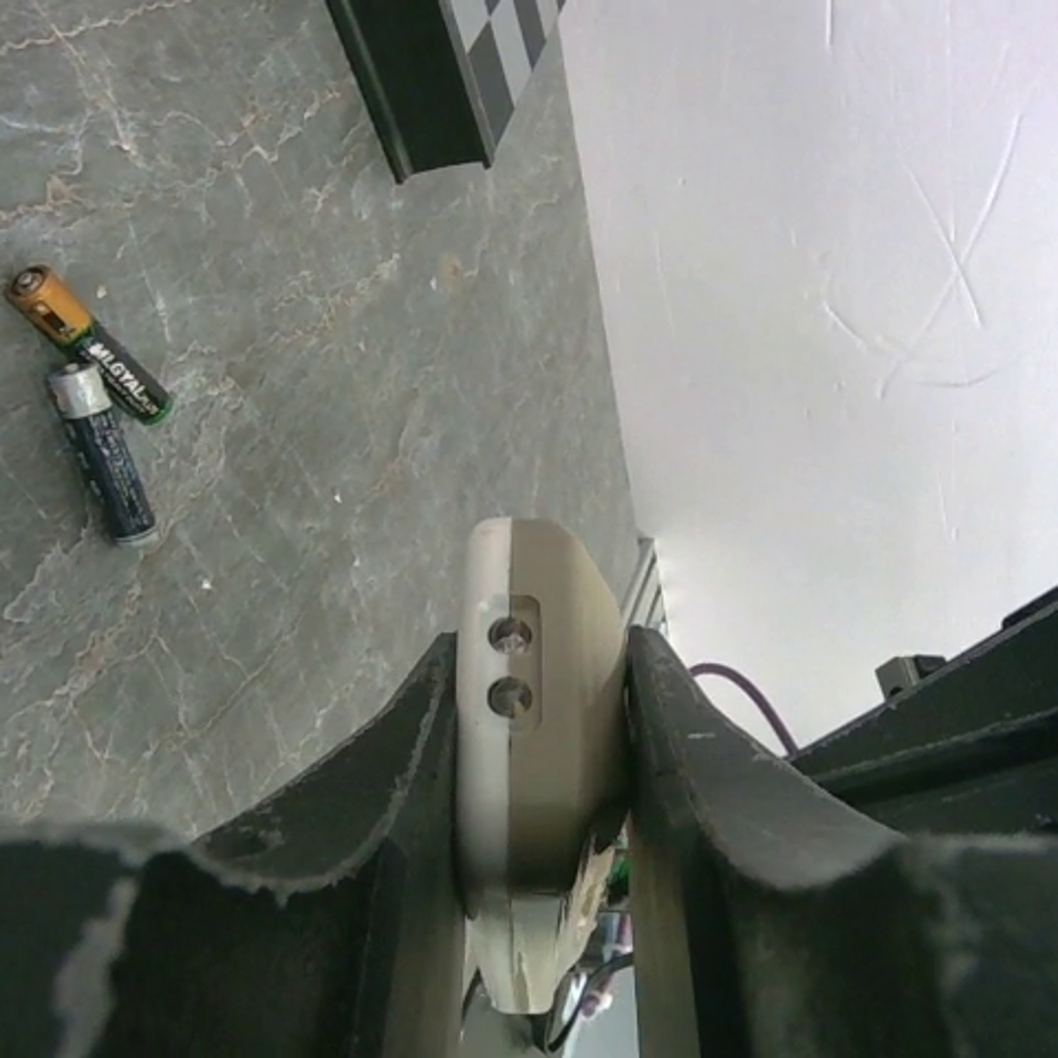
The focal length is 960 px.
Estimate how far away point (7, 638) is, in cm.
18.7
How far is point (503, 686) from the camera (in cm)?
11.2
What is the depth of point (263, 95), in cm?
28.2
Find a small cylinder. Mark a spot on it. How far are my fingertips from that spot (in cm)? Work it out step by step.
Where the fingertips would meet: at (549, 651), depth ≈ 14.9 cm
Small cylinder: at (76, 384), depth ≈ 19.8 cm
Forward = object depth − fingertip depth = 19.8 − 14.9 = 4.9 cm
Right of the fingertips ≈ -9.9 cm
Down from the fingertips ≈ -4.9 cm
Straight-line distance = √(forward² + right² + down²) = √(4.9² + (-9.9)² + (-4.9)²) = 12.1 cm
